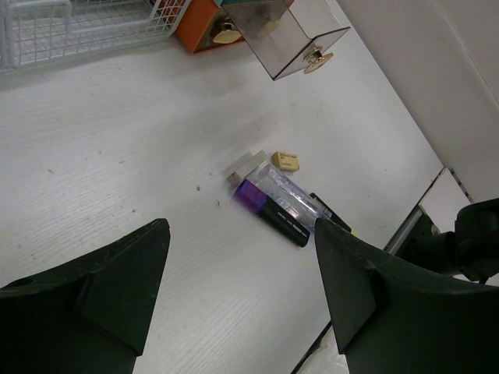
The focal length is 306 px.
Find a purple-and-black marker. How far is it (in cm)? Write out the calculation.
Pixel: (273, 209)
Edges: (267, 221), (279, 205)
Size in the image = √((279 - 267)² + (221 - 205)²) = 20 px
Physical size ≈ 2.3 cm
Depth = focal length × physical size / size in the image = 306 × 2.3 / 20 = 35.2 cm
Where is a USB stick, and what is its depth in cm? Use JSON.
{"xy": [245, 166], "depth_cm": 34.2}
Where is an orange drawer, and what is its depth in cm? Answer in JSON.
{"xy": [207, 27], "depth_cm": 34.2}
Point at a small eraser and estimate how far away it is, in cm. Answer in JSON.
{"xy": [286, 161], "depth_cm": 38.7}
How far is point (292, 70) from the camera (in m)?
0.33
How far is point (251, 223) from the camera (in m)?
0.34
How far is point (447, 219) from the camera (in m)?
0.58
